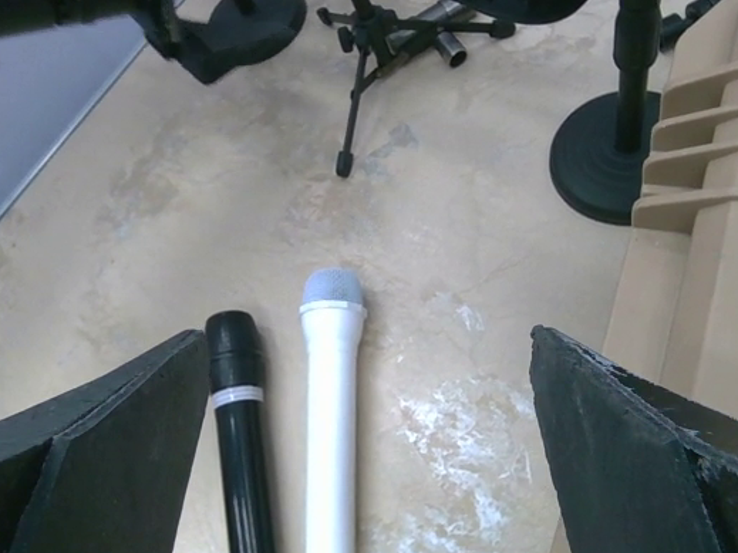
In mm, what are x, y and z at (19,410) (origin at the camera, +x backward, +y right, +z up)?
(-541, -308, -117)

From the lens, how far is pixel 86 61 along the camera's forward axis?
0.711 meters

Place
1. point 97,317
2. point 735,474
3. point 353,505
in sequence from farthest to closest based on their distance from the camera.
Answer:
point 97,317, point 353,505, point 735,474

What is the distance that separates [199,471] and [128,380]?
0.382 meters

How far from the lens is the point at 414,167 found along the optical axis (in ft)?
1.677

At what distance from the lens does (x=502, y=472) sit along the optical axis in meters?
0.397

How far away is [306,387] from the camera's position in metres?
0.463

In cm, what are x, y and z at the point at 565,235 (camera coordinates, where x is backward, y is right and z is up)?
(-44.7, 14.2, 3.0)

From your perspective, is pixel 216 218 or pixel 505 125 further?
pixel 216 218

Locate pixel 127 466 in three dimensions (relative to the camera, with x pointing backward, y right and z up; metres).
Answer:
(-0.102, -0.040, -0.031)

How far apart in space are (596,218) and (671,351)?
257 millimetres

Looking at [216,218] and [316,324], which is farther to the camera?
[216,218]

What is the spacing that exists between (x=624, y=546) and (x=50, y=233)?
638 mm

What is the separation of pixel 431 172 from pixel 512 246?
96 millimetres

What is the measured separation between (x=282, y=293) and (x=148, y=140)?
0.815 ft

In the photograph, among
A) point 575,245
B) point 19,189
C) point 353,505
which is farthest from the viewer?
point 19,189

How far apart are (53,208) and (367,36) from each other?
0.369 meters

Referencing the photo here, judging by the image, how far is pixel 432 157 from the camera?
1.670 feet

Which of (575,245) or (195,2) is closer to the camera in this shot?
(575,245)

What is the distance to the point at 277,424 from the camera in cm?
45.8

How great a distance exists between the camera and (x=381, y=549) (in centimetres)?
40.2

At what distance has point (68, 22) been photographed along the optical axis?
1.281 feet

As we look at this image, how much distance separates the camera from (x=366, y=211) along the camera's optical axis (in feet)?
1.669
